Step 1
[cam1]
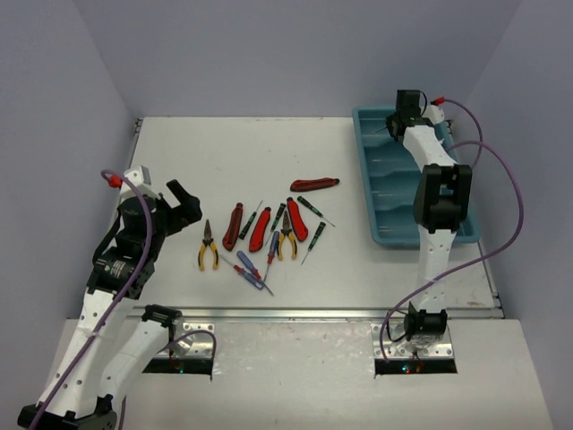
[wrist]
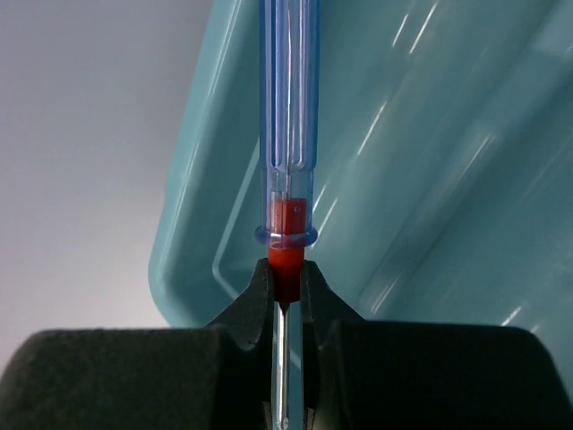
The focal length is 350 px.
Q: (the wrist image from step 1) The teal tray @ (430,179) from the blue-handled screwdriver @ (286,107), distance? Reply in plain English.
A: The vector from the teal tray @ (430,179) to the blue-handled screwdriver @ (286,107) has a length of 10.5 centimetres.
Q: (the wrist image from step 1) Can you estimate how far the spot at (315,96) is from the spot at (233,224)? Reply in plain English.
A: The estimated distance from the spot at (315,96) to the spot at (233,224) is 13.9 centimetres.
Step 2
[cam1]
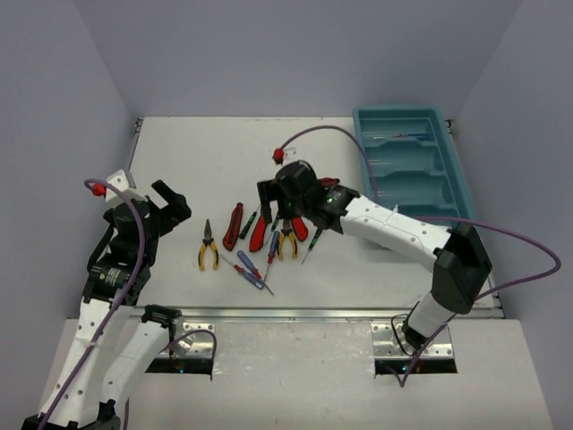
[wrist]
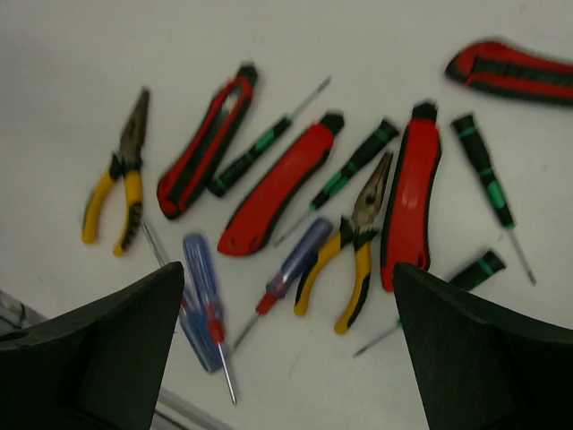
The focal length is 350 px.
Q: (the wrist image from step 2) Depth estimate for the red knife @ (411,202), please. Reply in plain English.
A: The range from the camera to the red knife @ (411,202) is 27.9 centimetres.
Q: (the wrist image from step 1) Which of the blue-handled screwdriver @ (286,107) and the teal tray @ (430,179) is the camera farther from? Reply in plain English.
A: Seen from the camera, of the blue-handled screwdriver @ (286,107) and the teal tray @ (430,179) the further one is the teal tray.
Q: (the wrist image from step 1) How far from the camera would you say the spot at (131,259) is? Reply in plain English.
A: The range from the camera to the spot at (131,259) is 28.9 centimetres.
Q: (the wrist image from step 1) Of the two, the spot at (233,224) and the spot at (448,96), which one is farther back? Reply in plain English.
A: Given the spot at (233,224) and the spot at (448,96), the farther one from the lens is the spot at (233,224).
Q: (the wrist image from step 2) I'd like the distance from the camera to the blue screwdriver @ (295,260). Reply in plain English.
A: The blue screwdriver @ (295,260) appears at a camera distance of 30.5 centimetres.
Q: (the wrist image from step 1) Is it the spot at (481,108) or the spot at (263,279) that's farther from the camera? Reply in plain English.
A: Of the spot at (481,108) and the spot at (263,279), the one sitting further away is the spot at (481,108).
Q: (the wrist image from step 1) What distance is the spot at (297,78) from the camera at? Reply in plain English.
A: The spot at (297,78) has a depth from the camera of 11.1 centimetres.
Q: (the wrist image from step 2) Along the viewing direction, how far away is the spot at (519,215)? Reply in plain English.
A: The estimated depth of the spot at (519,215) from the camera is 28.2 centimetres.
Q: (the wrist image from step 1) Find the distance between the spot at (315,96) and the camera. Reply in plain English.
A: The camera's distance to the spot at (315,96) comes out to 11.6 centimetres.
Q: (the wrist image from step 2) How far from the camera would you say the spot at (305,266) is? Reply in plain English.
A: From the look of it, the spot at (305,266) is 30.6 centimetres from the camera.
